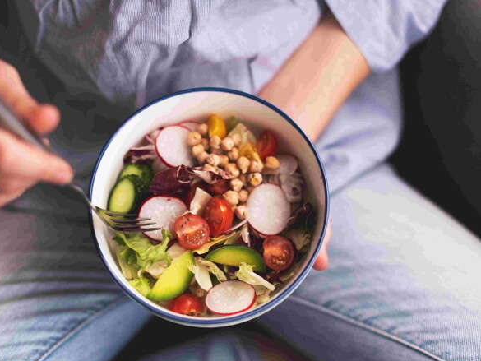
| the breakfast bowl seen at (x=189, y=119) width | 17 cm |
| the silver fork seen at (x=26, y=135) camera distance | 34 cm |
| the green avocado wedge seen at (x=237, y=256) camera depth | 42 cm |
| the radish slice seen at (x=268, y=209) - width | 3 cm |
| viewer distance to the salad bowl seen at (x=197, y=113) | 46 cm |
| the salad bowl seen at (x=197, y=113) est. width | 17 cm |
